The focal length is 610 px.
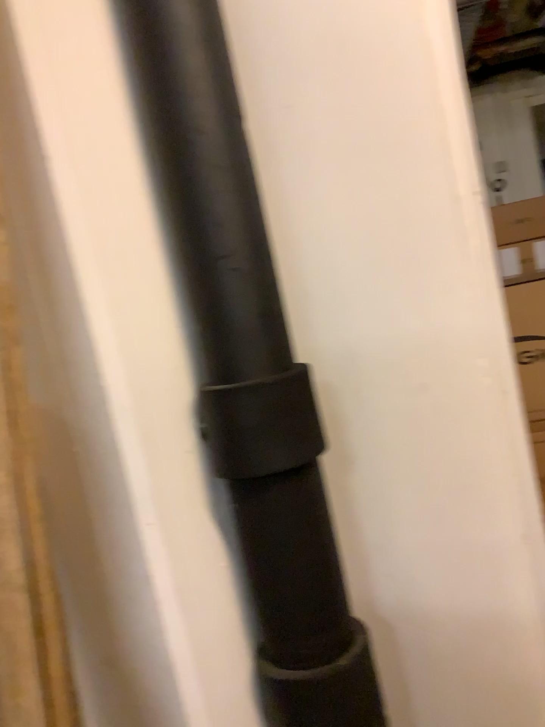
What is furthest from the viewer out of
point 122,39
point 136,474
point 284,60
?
point 284,60

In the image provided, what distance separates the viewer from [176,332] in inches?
40.2

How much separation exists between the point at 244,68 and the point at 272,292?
1.52 feet

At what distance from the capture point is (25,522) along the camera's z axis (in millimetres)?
710

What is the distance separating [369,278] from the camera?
1.10 m

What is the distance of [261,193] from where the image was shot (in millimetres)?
1178

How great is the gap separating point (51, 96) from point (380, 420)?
2.54 feet

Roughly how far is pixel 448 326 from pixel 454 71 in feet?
1.47

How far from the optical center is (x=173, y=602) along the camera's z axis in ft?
3.08

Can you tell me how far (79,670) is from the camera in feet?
3.49

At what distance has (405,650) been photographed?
1257 millimetres

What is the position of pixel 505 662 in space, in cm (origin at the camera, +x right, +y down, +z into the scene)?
(44, 58, 115)

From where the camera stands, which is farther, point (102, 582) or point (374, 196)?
point (374, 196)

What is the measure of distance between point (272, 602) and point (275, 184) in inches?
29.3

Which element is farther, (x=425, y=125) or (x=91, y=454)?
(x=425, y=125)

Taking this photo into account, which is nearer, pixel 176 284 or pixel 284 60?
pixel 176 284

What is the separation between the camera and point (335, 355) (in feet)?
3.86

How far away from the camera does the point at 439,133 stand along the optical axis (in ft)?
3.36

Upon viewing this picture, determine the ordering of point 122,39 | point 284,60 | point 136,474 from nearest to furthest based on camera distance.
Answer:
point 136,474, point 122,39, point 284,60

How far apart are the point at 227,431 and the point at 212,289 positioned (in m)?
0.22

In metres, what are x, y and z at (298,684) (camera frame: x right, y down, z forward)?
(0.04, 0.53, 0.99)

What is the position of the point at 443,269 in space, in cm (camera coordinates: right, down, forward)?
(29, -15, 104)

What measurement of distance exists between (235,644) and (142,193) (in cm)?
78
